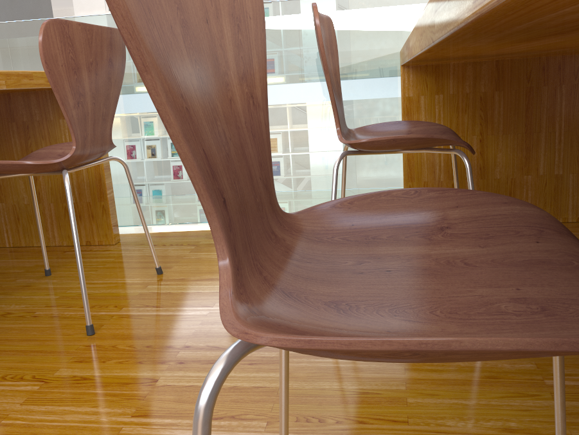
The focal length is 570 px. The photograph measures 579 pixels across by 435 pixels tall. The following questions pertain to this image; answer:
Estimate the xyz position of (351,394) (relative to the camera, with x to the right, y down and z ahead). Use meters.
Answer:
(0.11, 0.30, 0.98)

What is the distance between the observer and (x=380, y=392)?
98 cm

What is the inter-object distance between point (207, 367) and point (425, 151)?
0.72m

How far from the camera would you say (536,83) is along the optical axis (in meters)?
1.84

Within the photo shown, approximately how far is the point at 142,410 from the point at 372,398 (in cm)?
39

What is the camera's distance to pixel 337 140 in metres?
2.03

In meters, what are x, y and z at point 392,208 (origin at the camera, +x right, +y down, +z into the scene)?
(0.11, -0.01, 0.63)

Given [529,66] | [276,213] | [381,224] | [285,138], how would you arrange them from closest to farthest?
[276,213]
[381,224]
[529,66]
[285,138]

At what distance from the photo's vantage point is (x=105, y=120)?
1454 millimetres

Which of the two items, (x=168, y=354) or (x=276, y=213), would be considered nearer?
(x=276, y=213)

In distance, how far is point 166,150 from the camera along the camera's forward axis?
209 cm

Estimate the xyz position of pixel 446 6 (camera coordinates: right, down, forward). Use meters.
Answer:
(0.12, -0.16, 0.42)

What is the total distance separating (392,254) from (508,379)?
60 cm

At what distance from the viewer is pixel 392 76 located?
1.96 metres

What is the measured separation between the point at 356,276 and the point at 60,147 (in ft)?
4.47

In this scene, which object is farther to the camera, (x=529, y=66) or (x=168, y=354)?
(x=529, y=66)

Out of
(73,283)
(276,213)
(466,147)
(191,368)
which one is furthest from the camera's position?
(73,283)

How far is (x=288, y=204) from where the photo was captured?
2099 mm

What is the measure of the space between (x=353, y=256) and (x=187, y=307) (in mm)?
961

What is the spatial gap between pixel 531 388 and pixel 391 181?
1.17 metres

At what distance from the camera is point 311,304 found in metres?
0.42

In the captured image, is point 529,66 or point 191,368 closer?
point 191,368

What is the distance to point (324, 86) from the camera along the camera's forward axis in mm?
1987
